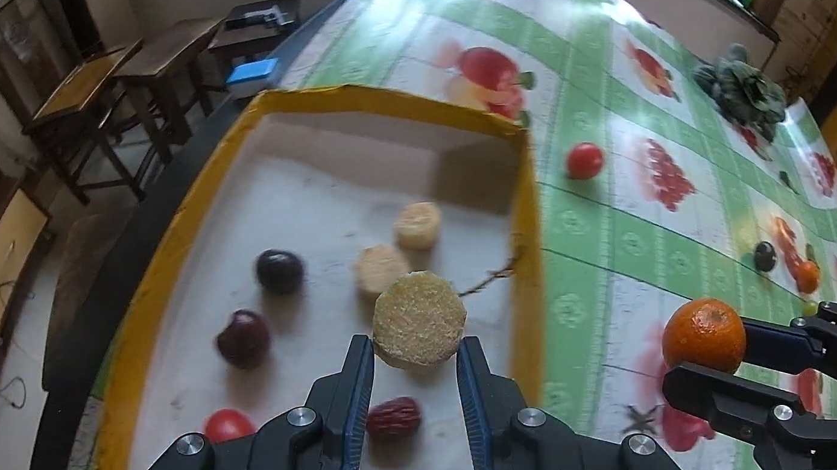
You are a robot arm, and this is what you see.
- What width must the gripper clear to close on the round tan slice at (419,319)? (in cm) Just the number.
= 3.1
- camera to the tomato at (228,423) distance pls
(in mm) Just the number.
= 144
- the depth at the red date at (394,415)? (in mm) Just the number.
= 162
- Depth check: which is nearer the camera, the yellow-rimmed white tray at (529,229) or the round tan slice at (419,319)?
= round tan slice
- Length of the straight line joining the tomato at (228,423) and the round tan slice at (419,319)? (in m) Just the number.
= 0.106
